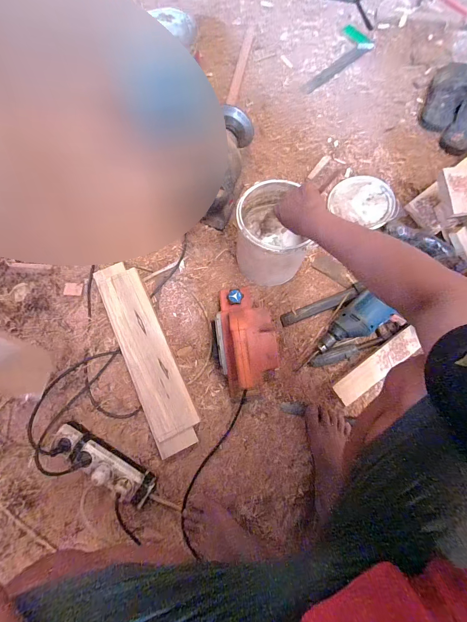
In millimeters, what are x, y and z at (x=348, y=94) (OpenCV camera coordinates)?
(396, -745, 935)

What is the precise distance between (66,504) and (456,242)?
1.15 metres

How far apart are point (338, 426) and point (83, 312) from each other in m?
0.70

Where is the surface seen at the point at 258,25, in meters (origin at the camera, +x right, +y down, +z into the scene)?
(0.095, -1.103, 1.049)

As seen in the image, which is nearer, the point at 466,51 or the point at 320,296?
the point at 320,296

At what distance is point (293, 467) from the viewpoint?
1.979 feet

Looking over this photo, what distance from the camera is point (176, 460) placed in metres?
0.62

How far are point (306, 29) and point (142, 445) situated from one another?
1.52m

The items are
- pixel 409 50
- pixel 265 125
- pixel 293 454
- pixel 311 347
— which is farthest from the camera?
pixel 409 50

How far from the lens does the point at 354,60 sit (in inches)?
38.14

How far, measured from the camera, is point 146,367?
63.3cm

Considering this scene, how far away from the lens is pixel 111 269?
2.352ft

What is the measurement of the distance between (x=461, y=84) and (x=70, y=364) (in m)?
1.49

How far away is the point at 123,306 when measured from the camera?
678 mm

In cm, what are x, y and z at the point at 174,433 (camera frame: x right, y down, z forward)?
(-13.0, 27.1, 59.9)

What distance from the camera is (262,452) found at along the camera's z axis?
0.62 metres

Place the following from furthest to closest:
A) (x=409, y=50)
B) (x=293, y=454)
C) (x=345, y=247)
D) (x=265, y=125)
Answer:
(x=409, y=50), (x=265, y=125), (x=293, y=454), (x=345, y=247)

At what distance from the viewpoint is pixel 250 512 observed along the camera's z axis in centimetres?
58.9

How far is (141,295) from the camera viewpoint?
27.16 inches

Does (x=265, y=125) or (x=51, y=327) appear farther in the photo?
(x=265, y=125)

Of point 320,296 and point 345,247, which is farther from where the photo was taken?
point 320,296

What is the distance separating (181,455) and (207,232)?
58.0 centimetres

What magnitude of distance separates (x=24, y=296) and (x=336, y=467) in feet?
2.89
